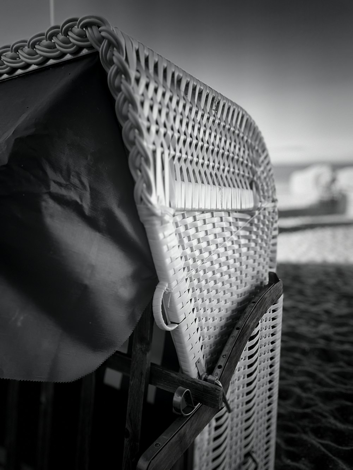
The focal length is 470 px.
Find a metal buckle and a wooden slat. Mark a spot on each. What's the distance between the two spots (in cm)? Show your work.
Metal buckle: at (183, 402), depth ≈ 106.6 cm
Wooden slat: at (172, 380), depth ≈ 113.8 cm
Gap in the image plane ≈ 3.6 cm
Depth gap = 113.8 - 106.6 = 7.2 cm
Straight-line distance = sqrt(gap in the image plane^2 + depth gap^2) = sqrt(3.6^2 + 7.2^2) = 8.0 cm
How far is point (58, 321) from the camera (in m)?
0.940
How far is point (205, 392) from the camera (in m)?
1.086
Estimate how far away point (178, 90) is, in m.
0.993
